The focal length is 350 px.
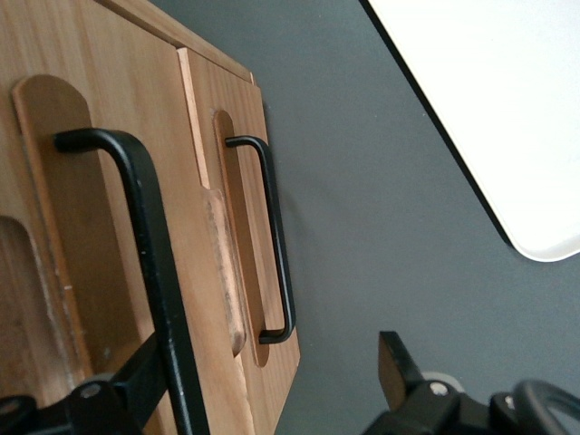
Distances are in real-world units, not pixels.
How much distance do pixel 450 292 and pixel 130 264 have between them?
0.340 meters

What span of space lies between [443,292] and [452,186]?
0.386ft

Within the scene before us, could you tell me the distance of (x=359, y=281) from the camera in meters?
0.403

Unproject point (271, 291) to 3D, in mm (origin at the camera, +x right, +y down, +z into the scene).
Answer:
(-21, 68, 323)

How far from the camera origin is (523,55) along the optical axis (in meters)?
0.324

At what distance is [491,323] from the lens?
37.9 centimetres

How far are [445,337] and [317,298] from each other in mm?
151

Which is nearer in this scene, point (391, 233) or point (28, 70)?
point (28, 70)

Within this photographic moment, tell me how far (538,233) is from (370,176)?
0.179m

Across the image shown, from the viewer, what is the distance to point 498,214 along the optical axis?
35.5cm

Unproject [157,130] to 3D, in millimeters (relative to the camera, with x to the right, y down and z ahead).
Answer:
(-74, -48, 189)

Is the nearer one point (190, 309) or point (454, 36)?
point (190, 309)

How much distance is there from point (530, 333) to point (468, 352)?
0.216 ft

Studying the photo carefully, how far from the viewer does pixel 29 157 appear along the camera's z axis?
11.6 centimetres

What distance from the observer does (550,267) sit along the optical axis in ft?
1.166

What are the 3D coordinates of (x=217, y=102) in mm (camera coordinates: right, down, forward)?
(-57, -86, 260)

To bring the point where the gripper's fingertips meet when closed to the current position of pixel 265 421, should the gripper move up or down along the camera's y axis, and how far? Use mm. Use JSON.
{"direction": "down", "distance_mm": 115}

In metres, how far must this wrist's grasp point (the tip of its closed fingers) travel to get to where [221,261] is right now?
0.103

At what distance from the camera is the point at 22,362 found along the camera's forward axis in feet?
0.359

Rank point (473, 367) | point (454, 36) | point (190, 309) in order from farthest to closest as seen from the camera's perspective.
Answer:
point (473, 367) → point (454, 36) → point (190, 309)

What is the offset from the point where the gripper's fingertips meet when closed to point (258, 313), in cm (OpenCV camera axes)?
(-2.0, 2.6, 13.5)

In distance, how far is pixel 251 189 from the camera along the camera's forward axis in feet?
0.996

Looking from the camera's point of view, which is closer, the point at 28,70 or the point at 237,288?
the point at 28,70

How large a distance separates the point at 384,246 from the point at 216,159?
0.223 m

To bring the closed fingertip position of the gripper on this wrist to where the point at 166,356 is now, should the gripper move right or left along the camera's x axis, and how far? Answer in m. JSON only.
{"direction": "left", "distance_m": 0.036}

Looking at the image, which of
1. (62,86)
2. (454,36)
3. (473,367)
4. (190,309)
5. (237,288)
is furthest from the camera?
(473,367)

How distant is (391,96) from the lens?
0.357m
